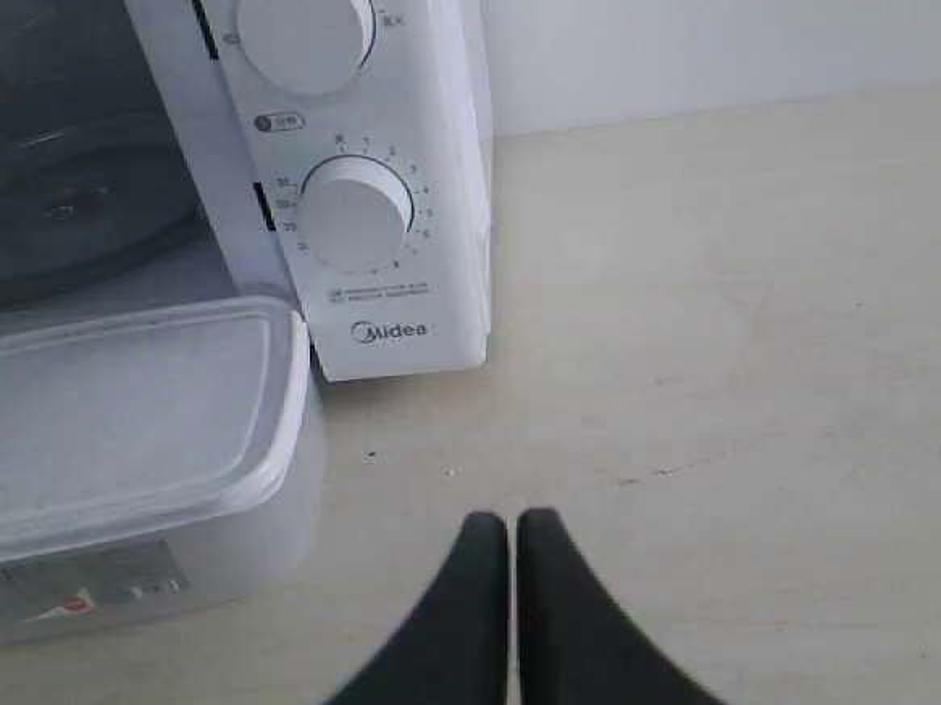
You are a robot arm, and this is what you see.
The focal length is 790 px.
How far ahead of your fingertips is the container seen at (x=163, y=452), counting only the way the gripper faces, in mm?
173
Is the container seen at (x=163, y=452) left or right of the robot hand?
left
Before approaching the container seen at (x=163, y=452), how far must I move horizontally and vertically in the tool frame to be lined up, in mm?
left: 131, down: 70
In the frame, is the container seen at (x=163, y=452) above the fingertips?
yes
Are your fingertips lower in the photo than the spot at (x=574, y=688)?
no
